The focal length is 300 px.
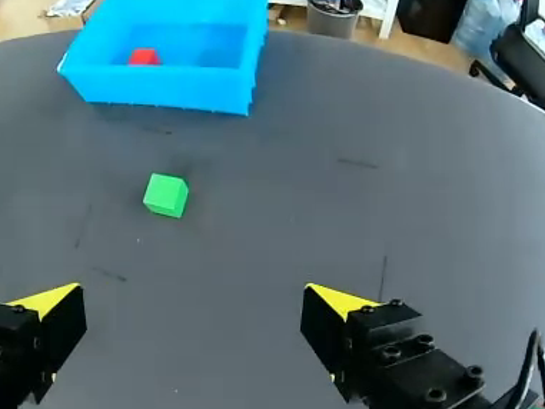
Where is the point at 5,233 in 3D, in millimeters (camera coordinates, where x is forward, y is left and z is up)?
(258, 316, -43)

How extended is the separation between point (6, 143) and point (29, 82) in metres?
0.121

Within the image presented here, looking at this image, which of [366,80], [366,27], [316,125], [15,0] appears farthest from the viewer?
[15,0]

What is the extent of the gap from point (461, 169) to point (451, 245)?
8.8cm

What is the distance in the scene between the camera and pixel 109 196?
0.919 feet

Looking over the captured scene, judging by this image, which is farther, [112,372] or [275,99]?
[275,99]

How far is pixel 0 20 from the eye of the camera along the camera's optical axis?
1503 millimetres

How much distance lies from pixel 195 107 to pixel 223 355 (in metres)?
0.251

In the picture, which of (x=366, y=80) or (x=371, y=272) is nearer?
(x=371, y=272)

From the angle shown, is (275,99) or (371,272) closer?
(371,272)

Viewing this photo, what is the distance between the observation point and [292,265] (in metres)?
0.264

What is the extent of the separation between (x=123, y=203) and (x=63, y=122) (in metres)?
0.160

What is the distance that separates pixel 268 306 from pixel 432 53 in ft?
5.490

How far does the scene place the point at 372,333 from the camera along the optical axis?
75 mm

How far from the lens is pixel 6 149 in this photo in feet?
0.968

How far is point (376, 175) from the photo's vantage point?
292 millimetres

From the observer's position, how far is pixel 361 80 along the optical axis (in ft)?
1.087

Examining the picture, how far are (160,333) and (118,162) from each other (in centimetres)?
18.6

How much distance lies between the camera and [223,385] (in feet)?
0.747

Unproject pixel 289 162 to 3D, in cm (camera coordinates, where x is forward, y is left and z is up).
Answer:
(29.5, -1.7, 4.1)

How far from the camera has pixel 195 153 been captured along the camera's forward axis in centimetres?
29.7

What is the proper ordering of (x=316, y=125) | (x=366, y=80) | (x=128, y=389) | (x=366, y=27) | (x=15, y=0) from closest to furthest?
(x=128, y=389), (x=316, y=125), (x=366, y=80), (x=366, y=27), (x=15, y=0)

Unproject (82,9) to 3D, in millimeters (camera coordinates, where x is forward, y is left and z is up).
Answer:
(1097, 936, 1028)
